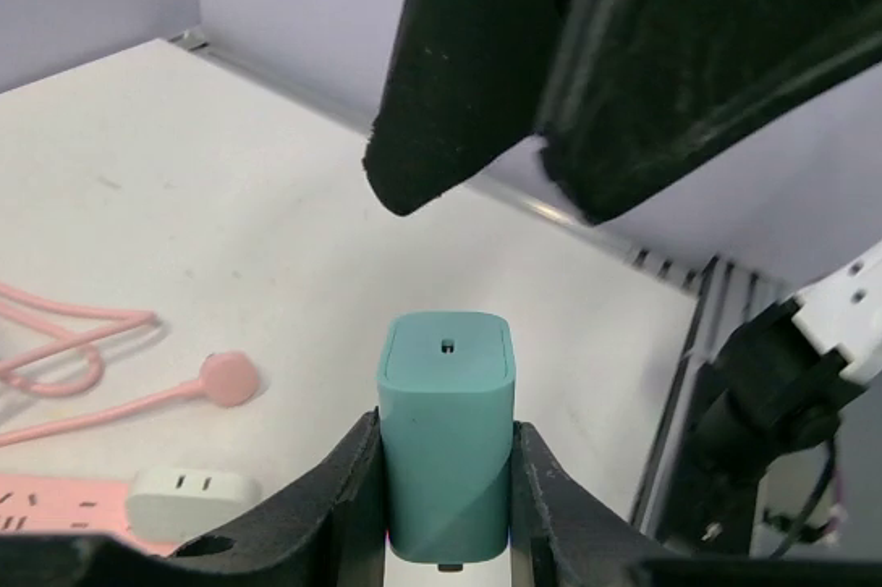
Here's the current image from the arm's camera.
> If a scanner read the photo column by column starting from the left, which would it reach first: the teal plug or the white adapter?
the white adapter
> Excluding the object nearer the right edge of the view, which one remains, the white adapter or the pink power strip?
the pink power strip
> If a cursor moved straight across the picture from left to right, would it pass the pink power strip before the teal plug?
yes
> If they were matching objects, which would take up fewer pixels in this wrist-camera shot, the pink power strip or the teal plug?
the pink power strip
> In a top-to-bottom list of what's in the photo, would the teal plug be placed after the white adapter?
no
